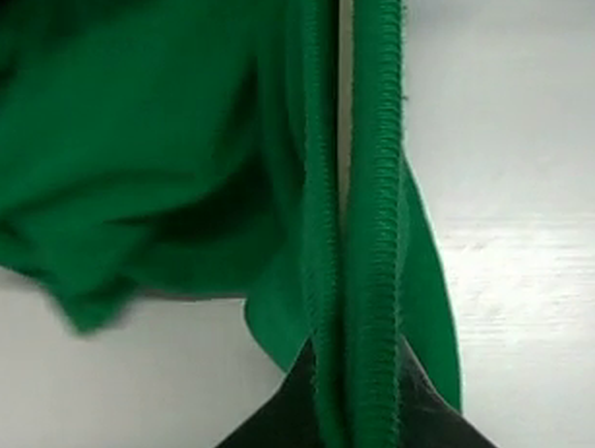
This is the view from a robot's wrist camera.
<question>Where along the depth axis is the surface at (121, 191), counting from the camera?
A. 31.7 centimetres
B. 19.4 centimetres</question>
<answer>A</answer>
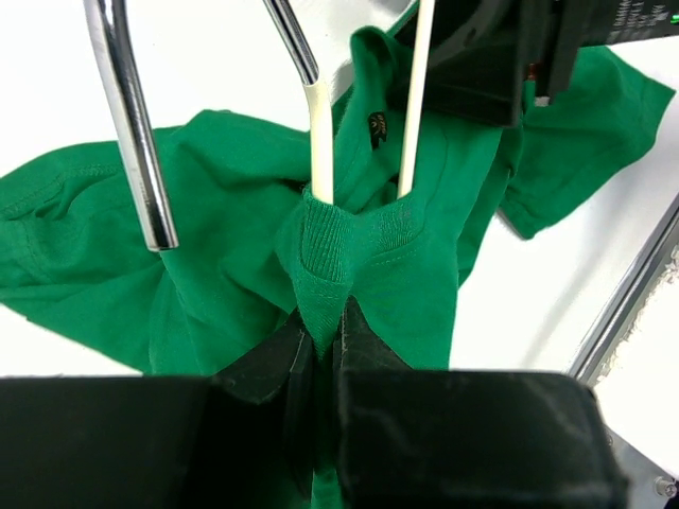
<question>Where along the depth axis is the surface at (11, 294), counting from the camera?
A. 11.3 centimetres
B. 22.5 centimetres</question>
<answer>B</answer>
